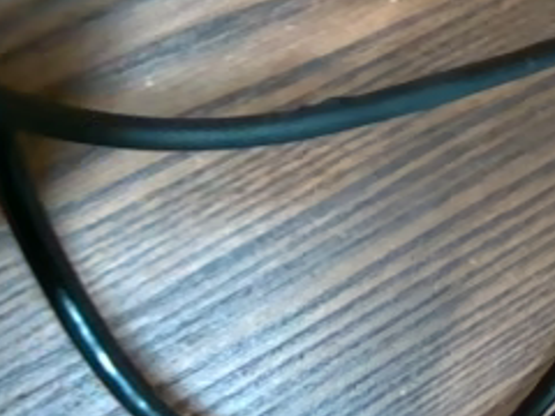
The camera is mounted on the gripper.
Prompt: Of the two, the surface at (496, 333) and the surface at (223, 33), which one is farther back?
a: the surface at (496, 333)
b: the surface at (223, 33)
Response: a

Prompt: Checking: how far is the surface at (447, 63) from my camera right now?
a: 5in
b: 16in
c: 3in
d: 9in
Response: a

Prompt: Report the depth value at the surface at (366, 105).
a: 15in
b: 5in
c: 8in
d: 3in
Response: b

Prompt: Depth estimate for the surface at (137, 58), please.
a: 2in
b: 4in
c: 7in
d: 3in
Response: b

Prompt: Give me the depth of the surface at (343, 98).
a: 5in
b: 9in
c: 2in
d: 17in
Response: a

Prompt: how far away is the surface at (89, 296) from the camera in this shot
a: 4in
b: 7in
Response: a

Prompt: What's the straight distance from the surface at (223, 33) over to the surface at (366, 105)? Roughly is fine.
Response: 1in

